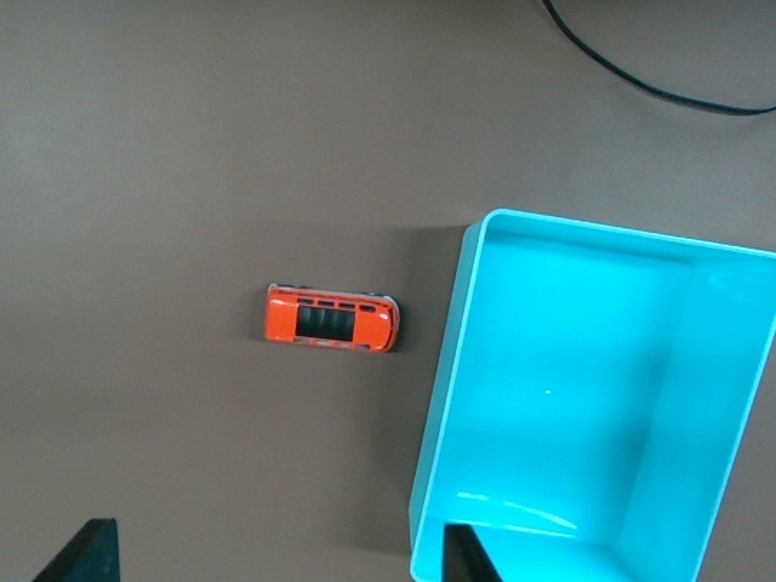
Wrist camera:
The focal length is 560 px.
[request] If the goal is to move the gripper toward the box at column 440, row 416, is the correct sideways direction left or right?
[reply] Right.
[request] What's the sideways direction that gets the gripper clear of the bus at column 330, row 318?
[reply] Left.
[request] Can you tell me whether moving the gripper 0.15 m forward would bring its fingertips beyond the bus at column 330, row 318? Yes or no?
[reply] No.
